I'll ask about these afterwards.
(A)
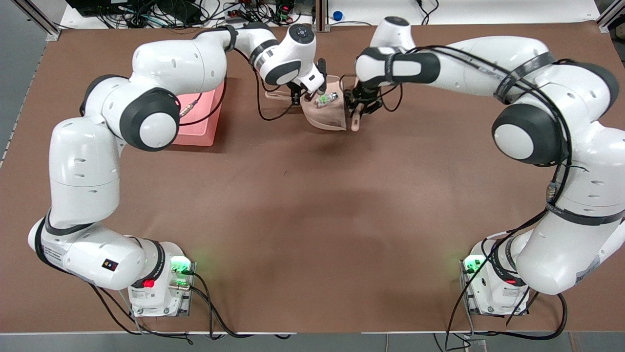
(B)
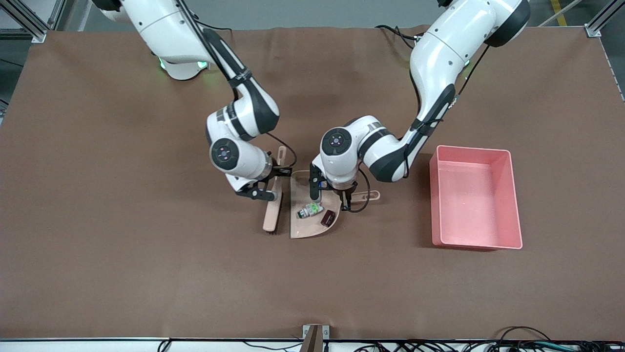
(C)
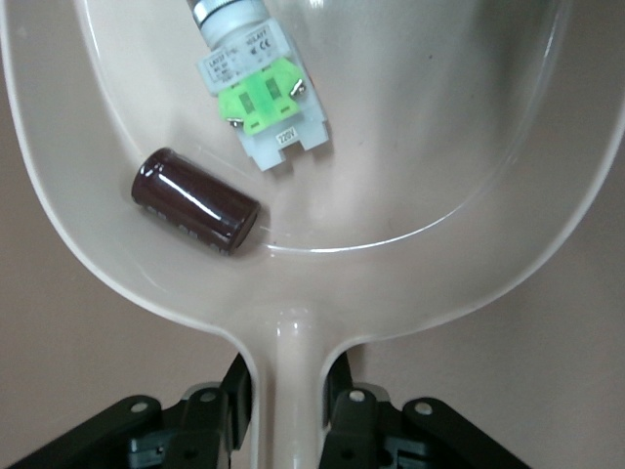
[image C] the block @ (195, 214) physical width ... 30 mm
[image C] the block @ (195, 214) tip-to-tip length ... 57 mm
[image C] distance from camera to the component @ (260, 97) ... 171 mm
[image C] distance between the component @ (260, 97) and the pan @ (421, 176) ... 86 mm
